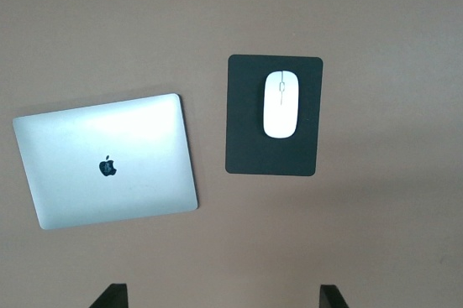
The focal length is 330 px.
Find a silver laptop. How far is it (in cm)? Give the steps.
Pixel: (109, 162)
Endpoints: (26, 175), (188, 151)
Span in the image = √((188 - 26)² + (175 - 151)²) = 164 px
True span ≈ 30.7 cm
Distance = focal length × true span / span in the image = 330 × 30.7 / 164 = 61.8 cm
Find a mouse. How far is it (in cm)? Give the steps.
Pixel: (281, 93)
Endpoints: (279, 138), (281, 71)
Span in the image = √((281 - 279)² + (138 - 71)²) = 67 px
True span ≈ 11.3 cm
Distance = focal length × true span / span in the image = 330 × 11.3 / 67 = 55.7 cm
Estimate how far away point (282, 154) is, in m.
0.592
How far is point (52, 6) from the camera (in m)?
0.551
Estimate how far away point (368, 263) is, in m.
0.629
